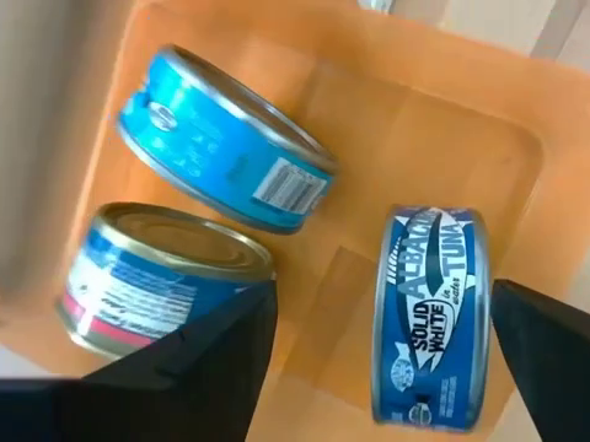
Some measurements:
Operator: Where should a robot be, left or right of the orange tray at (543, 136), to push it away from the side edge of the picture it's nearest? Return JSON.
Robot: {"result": "right"}
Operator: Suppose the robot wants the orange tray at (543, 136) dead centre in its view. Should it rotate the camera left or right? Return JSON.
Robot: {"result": "right"}
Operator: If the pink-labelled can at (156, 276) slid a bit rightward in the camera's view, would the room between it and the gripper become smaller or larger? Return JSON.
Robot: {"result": "smaller"}
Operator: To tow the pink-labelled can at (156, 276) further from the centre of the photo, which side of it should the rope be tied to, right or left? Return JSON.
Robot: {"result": "left"}
